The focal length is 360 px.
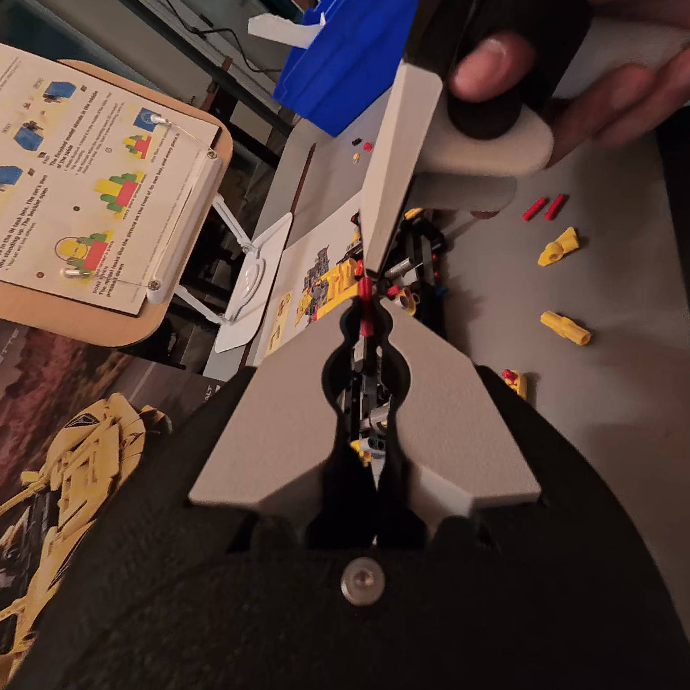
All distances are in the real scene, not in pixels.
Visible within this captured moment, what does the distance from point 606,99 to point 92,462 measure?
46.4 centimetres

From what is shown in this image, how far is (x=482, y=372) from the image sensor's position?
91mm

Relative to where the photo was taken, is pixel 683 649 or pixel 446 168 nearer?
pixel 683 649

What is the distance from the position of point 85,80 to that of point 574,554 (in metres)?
0.66

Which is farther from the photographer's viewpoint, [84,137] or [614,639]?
[84,137]

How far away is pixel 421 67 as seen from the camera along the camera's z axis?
4.22 inches

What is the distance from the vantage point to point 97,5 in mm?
3522

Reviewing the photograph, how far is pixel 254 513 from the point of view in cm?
6.5

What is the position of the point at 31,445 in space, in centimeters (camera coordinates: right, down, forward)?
(-27.5, 8.8, 34.8)

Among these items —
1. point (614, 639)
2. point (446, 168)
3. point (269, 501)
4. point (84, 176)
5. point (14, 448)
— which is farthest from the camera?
point (84, 176)

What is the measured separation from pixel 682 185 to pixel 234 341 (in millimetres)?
521

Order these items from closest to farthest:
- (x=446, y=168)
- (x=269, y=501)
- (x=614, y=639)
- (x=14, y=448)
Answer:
1. (x=614, y=639)
2. (x=269, y=501)
3. (x=446, y=168)
4. (x=14, y=448)

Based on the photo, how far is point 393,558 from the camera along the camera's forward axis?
5.3 cm

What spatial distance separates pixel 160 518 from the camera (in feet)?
0.21

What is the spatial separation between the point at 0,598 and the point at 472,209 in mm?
453

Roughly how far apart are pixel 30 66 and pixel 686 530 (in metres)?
0.72

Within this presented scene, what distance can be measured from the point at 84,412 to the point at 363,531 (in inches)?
12.03

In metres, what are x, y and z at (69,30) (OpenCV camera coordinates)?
(-2.469, -2.867, 3.368)

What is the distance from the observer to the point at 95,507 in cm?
36.4

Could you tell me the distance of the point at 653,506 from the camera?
0.12m

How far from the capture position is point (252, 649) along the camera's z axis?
1.81 inches

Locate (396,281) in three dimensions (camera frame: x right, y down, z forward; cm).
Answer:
(4.1, -4.8, 26.3)
